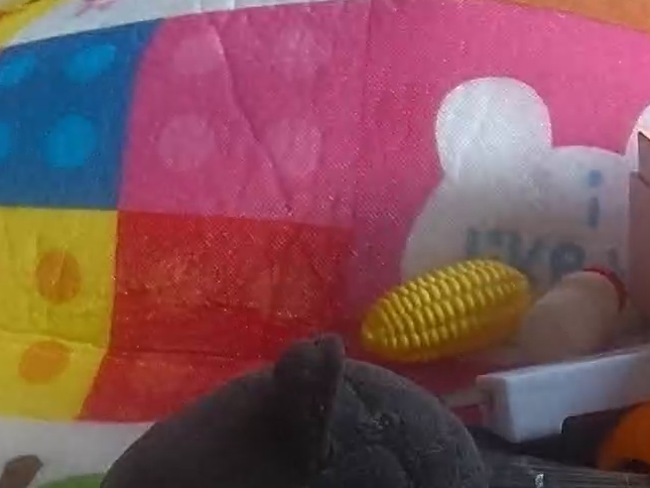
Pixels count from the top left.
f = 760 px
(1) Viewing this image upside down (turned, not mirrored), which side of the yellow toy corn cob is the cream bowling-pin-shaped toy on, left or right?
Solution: Left
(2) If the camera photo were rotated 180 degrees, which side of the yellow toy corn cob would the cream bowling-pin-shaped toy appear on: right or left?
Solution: Left
